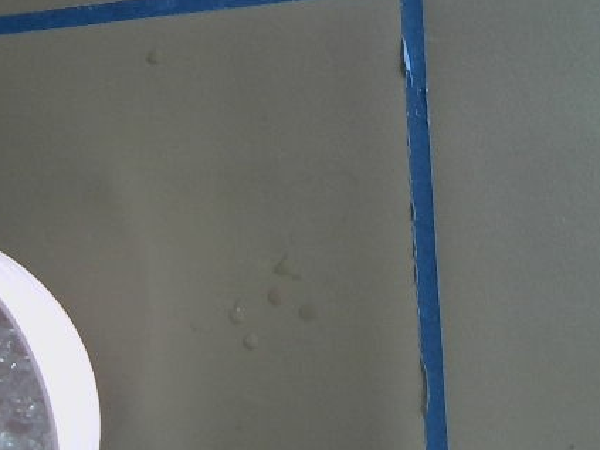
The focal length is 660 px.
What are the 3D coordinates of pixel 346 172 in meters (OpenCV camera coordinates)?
(0.023, -0.025, 0.316)

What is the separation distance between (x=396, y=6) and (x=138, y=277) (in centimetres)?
18.5

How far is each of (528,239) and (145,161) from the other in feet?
0.626

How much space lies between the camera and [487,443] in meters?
0.308

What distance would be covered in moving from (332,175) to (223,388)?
0.119 metres

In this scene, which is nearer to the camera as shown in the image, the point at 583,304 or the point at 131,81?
the point at 583,304

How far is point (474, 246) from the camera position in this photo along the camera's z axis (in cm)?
30.7

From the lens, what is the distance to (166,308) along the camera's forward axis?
333 millimetres

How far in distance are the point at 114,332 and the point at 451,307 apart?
17.0cm

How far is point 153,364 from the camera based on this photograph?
1.097 ft

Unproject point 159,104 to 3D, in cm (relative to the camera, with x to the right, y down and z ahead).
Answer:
(-7.1, -6.1, 33.2)

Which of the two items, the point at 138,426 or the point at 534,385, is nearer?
the point at 534,385

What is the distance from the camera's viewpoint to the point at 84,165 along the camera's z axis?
33.9 cm

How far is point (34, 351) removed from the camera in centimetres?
24.2

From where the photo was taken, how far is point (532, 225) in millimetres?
303

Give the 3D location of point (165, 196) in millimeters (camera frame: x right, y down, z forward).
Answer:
(-68, -14, 332)

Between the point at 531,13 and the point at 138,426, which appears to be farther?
the point at 138,426

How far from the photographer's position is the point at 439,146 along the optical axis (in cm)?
30.9

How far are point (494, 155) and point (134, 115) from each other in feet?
0.588

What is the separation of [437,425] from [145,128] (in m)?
0.204

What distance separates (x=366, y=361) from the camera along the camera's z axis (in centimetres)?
31.7
